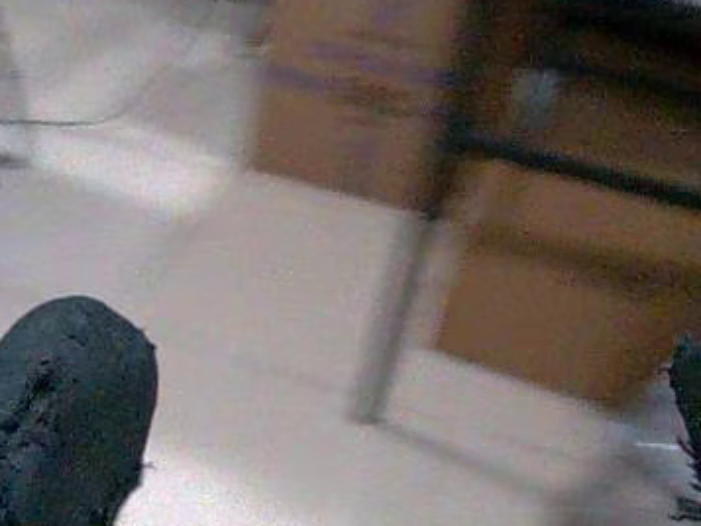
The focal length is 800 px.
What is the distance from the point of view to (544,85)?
90.7cm

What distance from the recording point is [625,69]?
903 millimetres

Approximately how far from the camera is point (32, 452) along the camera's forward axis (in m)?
0.070

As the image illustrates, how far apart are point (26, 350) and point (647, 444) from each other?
0.623 metres

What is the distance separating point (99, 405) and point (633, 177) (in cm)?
87.9

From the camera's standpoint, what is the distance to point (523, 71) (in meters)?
0.931

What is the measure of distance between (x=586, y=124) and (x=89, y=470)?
93.4 cm

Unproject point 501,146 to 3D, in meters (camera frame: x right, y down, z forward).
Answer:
(0.171, -0.132, 0.908)

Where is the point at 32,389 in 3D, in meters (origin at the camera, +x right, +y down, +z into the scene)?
(-0.030, 0.012, 0.075)

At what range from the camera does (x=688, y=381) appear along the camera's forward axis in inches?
3.87

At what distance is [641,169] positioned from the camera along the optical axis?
94.7 cm

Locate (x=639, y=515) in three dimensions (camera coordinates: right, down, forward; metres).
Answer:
(0.212, 0.186, 0.584)

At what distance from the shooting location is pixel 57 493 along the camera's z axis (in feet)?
0.239

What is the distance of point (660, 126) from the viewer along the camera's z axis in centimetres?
93.0

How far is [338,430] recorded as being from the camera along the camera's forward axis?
112.7 centimetres
